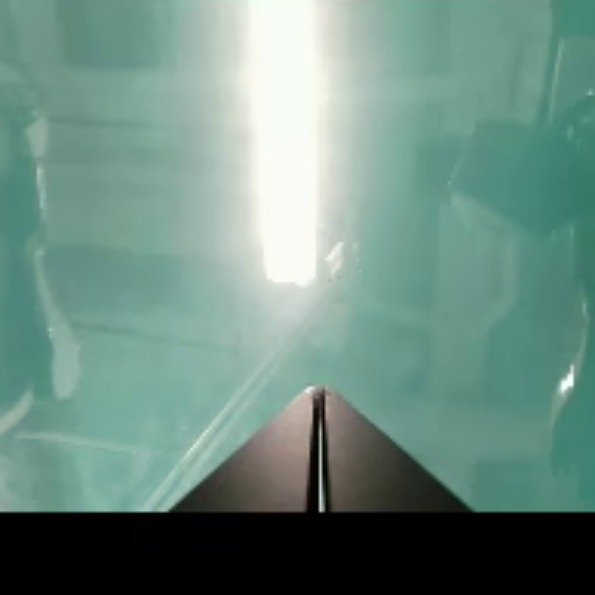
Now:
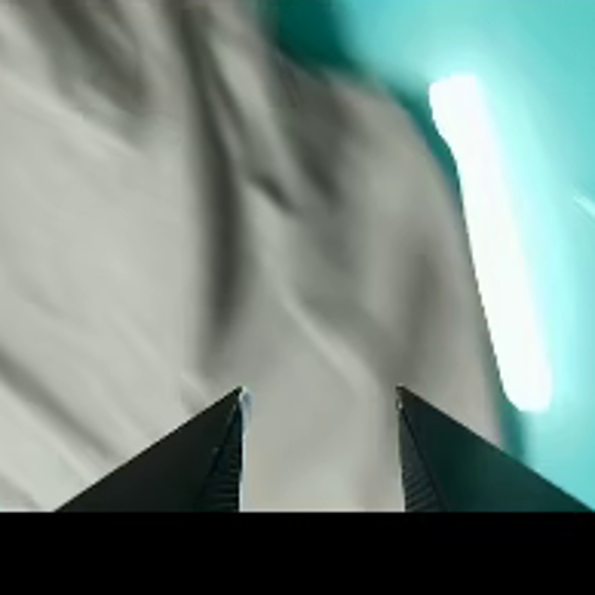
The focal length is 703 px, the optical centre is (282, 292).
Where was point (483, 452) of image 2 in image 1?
on the gripper
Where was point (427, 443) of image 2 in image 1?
on the gripper
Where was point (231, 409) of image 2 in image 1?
on the gripper
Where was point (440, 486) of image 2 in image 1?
on the gripper
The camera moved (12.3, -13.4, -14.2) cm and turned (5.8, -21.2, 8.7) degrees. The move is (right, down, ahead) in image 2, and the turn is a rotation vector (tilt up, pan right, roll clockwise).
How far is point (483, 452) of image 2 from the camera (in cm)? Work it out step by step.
In image 1: it moves with the camera, so can't triangulate
Depth by eye ≈ 12.4 cm
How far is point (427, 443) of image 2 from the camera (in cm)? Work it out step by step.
In image 1: it moves with the camera, so can't triangulate
Depth by eye ≈ 13.2 cm
